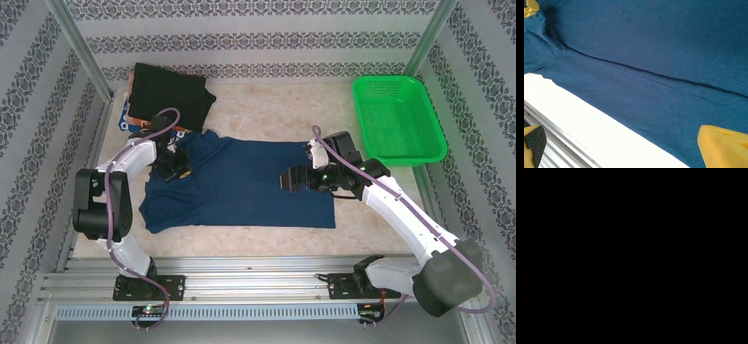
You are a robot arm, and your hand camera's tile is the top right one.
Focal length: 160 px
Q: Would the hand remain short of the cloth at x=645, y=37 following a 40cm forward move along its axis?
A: no
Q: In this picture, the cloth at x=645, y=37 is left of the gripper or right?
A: Going by the photo, right.
